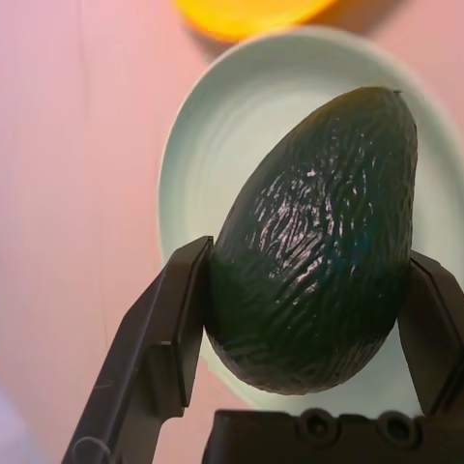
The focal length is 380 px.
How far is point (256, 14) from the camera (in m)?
0.184
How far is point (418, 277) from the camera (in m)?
0.102
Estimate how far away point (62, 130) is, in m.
0.383
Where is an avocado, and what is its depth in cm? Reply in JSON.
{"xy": [309, 263], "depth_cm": 9.0}
